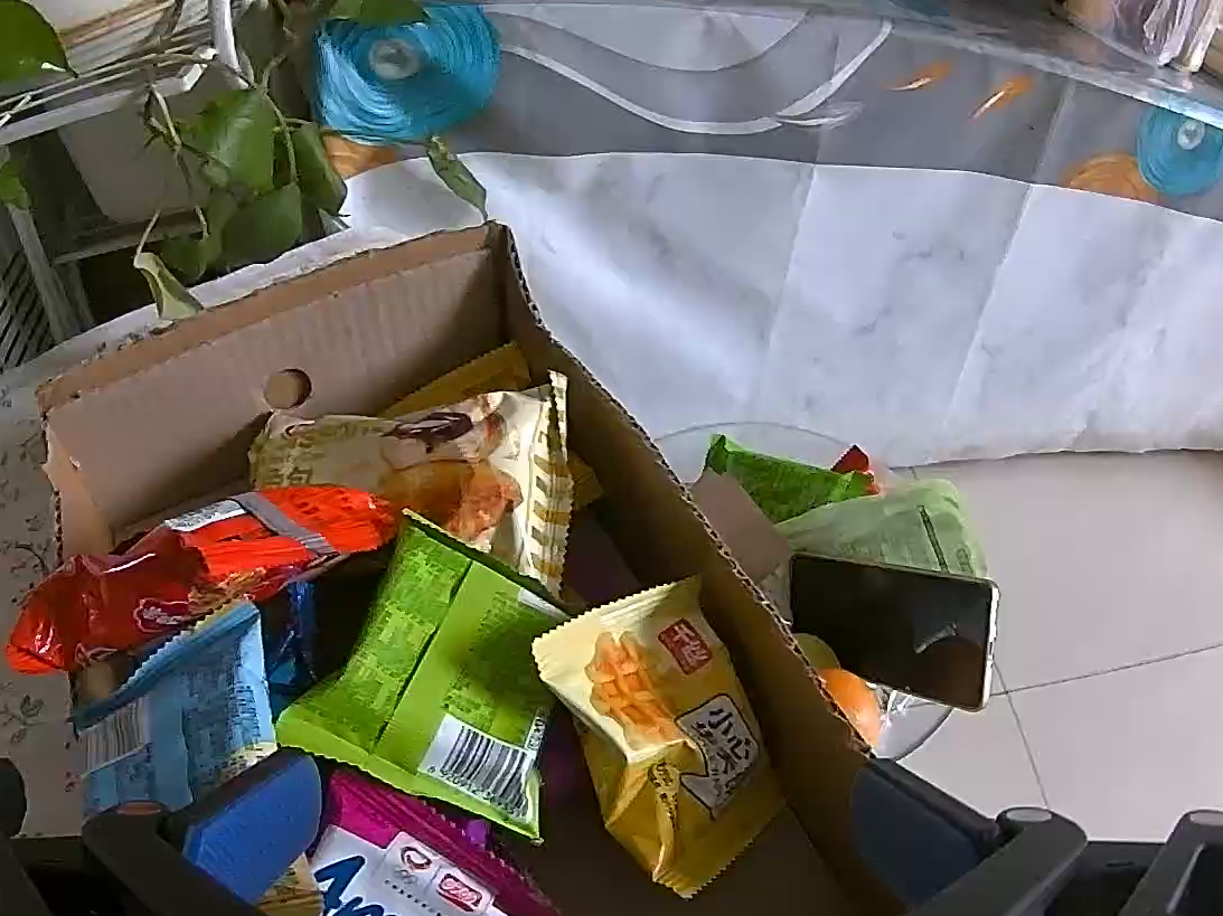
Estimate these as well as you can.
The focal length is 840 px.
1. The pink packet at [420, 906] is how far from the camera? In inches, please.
Close to 7.0 inches.
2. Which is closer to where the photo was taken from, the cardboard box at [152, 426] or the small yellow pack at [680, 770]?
The small yellow pack, it seems.
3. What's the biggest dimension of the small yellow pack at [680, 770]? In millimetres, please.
It comes to about 80 millimetres.
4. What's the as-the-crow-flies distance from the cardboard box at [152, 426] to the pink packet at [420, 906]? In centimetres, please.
I get 21.0 centimetres.
